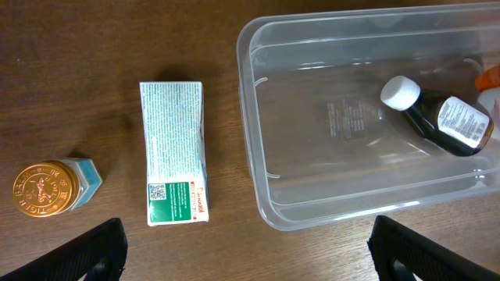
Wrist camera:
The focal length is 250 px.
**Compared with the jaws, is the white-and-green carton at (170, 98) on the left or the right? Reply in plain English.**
In the photo, the white-and-green carton at (170, 98) is found to the left of the gripper.

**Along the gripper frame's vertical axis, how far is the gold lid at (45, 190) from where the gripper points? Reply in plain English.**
The up/down move of the end effector in its own frame that lines it up with the gold lid at (45, 190) is 3.6 cm down.

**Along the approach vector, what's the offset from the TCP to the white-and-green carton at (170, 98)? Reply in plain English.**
In the pointing direction, the distance still to close between the jaws and the white-and-green carton at (170, 98) is 13.2 cm.

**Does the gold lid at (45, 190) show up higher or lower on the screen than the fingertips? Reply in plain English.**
The gold lid at (45, 190) is higher in the image.

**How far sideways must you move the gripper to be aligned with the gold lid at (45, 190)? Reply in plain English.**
The left/right displacement of the gold lid at (45, 190) relative to the tool tip is 14.2 cm to the left.

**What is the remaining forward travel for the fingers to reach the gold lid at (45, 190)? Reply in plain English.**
The fingertips would draw level with the gold lid at (45, 190) after a forward move of 7.1 cm.

